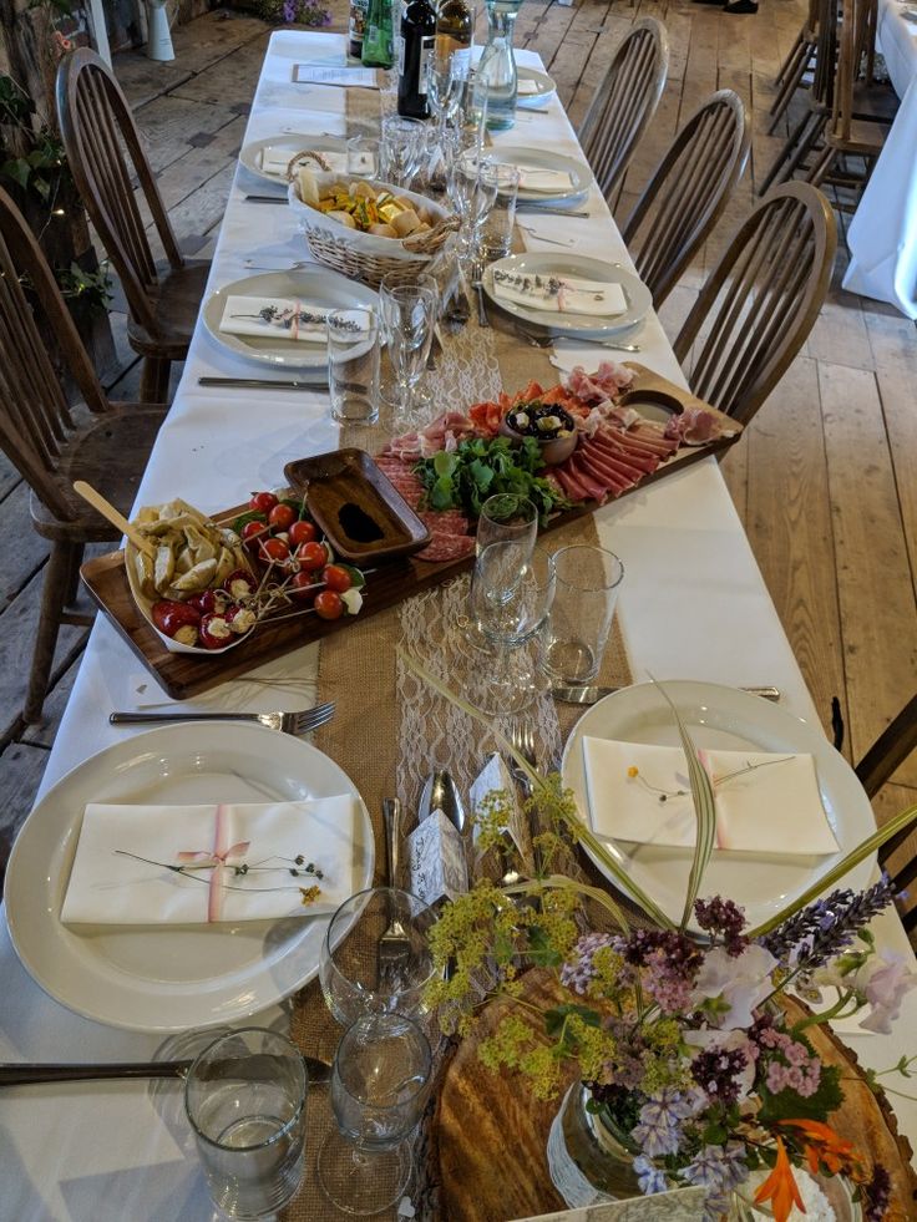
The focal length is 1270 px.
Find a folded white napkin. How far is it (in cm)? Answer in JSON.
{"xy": [201, 842], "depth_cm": 93.0}
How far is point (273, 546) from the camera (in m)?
1.11
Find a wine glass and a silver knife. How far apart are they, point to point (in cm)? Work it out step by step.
Wine glass: at (374, 1111), depth ≈ 79.7 cm
Silver knife: at (608, 691), depth ≈ 109.0 cm
Difference across the image ≈ 30.6 cm
Depth difference = 109.0 - 79.7 = 29.3 cm
Straight-line distance = √(difference across the image² + depth difference²) = √(30.6² + 29.3²) = 42.4 cm
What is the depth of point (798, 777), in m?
1.02
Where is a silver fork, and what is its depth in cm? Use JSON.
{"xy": [261, 718], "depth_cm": 102.6}
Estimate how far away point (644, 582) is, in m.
1.22
